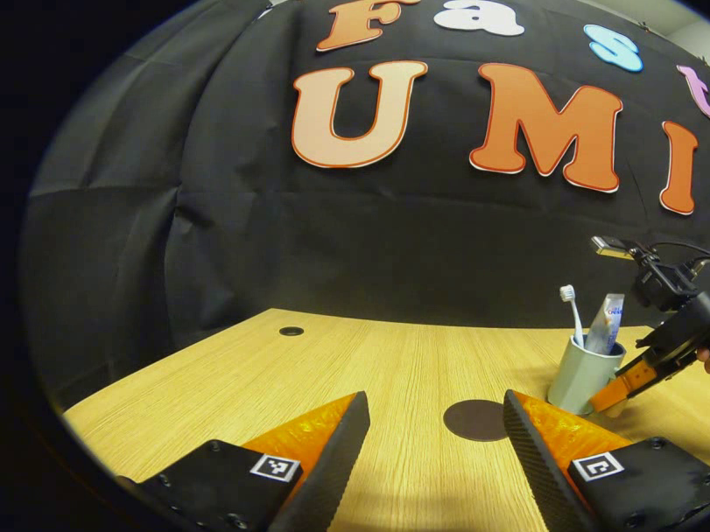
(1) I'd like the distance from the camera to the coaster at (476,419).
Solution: Somewhere near 299 mm.
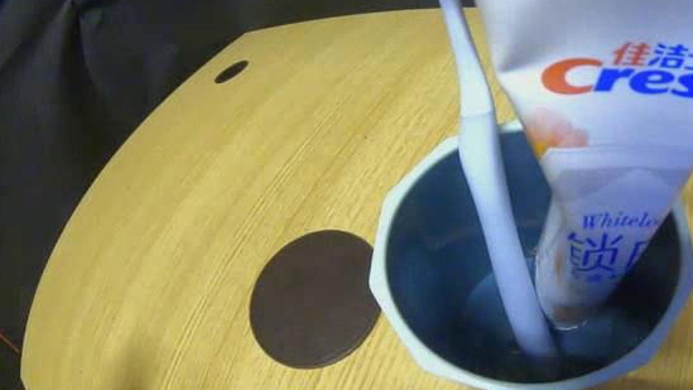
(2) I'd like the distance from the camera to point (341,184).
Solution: Somewhere near 280 mm.
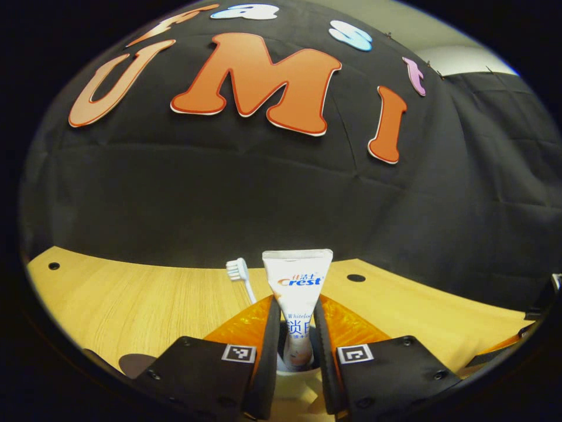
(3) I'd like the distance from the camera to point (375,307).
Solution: Somewhere near 357 mm.
